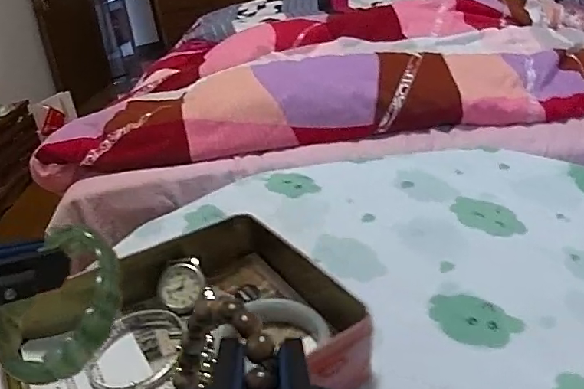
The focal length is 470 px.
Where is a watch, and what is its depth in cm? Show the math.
Pixel: (181, 283)
Edge pixels: (169, 308), (194, 258)
Size in pixels = √((194 − 169)² + (308 − 258)²) = 56 px
Real size ≈ 4.0 cm
Depth = focal length × real size / size in pixels = 470 × 4.0 / 56 = 33.6 cm
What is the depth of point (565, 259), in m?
0.299
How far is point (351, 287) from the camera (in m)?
0.331
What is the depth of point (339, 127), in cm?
88.9
